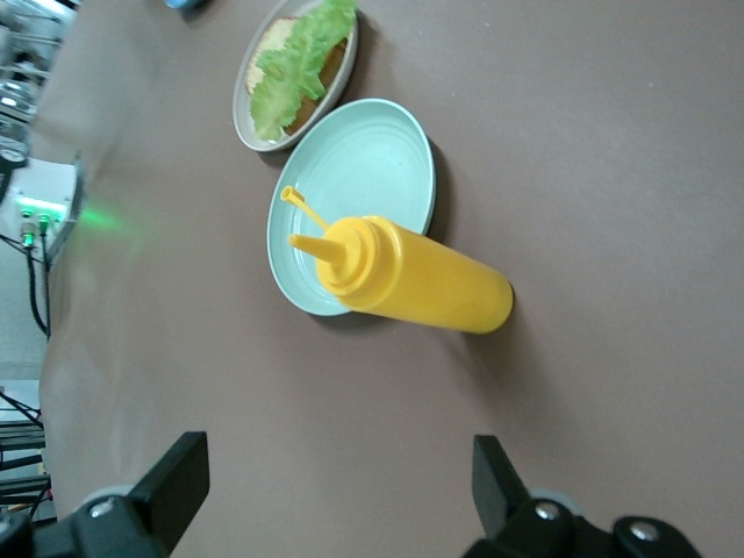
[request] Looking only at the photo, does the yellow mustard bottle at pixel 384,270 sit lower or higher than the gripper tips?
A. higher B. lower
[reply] A
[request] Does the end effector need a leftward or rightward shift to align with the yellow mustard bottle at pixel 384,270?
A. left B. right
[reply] B
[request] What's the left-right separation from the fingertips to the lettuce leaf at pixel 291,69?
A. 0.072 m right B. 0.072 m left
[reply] B
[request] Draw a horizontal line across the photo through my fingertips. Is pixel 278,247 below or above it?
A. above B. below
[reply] A
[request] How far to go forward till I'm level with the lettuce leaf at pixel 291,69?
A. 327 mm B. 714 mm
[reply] A
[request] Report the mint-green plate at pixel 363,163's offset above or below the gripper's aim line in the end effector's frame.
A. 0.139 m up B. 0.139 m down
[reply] A
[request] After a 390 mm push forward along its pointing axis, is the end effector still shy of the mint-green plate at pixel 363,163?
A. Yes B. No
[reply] B
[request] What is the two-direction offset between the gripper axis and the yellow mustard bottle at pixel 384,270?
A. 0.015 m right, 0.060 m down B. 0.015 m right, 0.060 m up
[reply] B
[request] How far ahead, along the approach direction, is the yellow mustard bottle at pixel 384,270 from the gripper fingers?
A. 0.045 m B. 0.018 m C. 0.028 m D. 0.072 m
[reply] A
